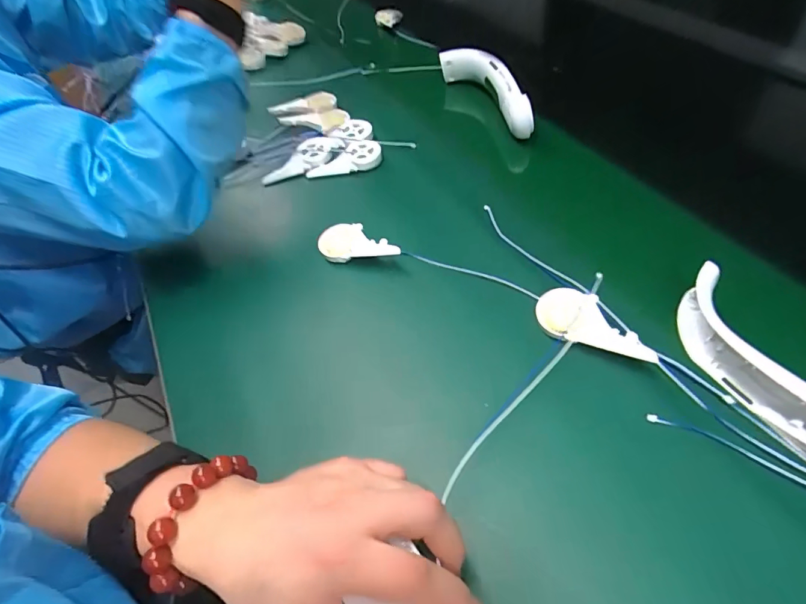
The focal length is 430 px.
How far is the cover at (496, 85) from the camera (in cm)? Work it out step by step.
Endpoints: (439, 53), (534, 129)
True span ~ 16.2 cm
Span in the image = sqrt((534 - 439)**2 + (129 - 53)**2) = 122 px
Distance from the camera = focal length * true span / span in the image = 430 * 16.2 / 122 = 57.1 cm
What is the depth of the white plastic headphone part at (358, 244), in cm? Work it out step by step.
Endpoints: (323, 256), (397, 246)
True span ~ 7.7 cm
Span in the image = sqrt((397 - 323)**2 + (256 - 246)**2) = 75 px
Distance from the camera = focal length * true span / span in the image = 430 * 7.7 / 75 = 44.1 cm
